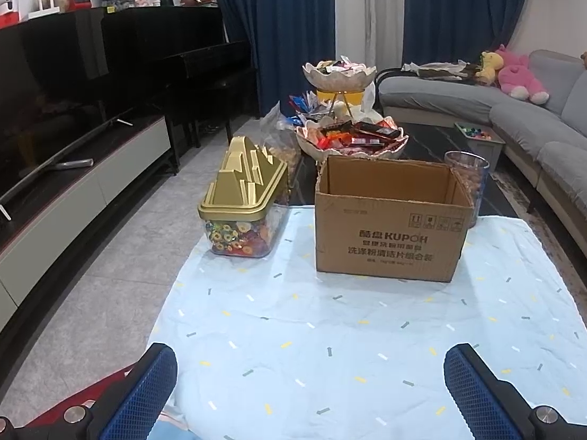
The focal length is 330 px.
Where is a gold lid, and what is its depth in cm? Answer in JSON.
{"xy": [245, 186], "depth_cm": 53.2}
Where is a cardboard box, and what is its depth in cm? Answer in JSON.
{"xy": [398, 220], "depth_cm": 45.9}
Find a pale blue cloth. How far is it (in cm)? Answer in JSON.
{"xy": [309, 377], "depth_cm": 40.0}
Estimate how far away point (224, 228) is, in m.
0.557
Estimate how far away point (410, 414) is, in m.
0.350
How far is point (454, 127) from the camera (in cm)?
189.5
